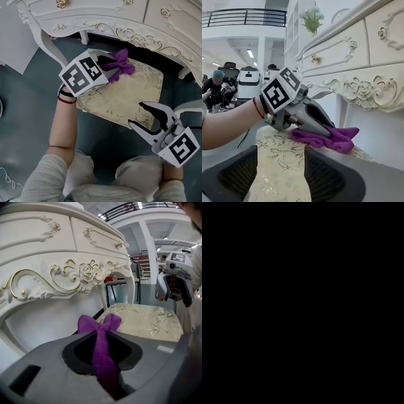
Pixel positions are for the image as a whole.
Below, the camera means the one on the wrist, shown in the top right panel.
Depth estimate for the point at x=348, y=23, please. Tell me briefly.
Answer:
Approximately 0.224 metres.
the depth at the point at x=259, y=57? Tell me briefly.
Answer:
Close to 3.041 metres.
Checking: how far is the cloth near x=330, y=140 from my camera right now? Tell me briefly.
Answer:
Maybe 0.222 metres.
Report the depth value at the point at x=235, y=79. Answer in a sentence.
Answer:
I'd estimate 2.151 metres.
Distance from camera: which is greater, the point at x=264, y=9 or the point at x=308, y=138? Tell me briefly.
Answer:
the point at x=264, y=9
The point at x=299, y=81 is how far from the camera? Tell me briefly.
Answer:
Around 0.247 metres.
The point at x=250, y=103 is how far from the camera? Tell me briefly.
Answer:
0.237 metres from the camera.
